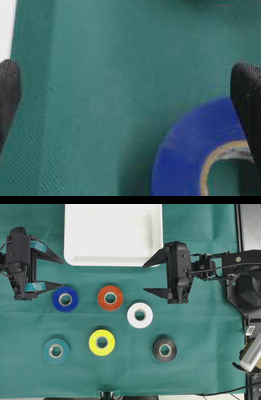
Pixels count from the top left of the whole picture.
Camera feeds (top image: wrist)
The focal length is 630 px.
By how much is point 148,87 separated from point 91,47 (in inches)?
1.25

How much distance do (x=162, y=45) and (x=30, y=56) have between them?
0.061 metres

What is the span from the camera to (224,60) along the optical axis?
288 mm

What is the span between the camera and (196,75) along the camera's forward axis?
0.285 meters

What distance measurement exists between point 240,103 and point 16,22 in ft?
0.487

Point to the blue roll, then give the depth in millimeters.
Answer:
(186, 193), 249 millimeters

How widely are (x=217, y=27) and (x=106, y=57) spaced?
0.055 metres

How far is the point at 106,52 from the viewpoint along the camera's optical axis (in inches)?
11.21

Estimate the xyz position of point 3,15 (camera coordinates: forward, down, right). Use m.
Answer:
(0.243, -0.032, -0.050)

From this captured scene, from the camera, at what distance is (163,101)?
0.917ft

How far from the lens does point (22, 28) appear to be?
28.5cm

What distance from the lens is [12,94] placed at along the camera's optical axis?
15.8 cm

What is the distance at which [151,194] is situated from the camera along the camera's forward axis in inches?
9.86

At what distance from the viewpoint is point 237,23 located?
295mm

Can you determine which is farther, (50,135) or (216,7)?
(216,7)

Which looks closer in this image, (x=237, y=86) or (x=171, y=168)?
(x=237, y=86)

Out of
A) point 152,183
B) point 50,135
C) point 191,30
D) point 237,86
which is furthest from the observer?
point 191,30

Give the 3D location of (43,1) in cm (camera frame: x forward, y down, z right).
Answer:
(29.0, -4.5, -4.0)
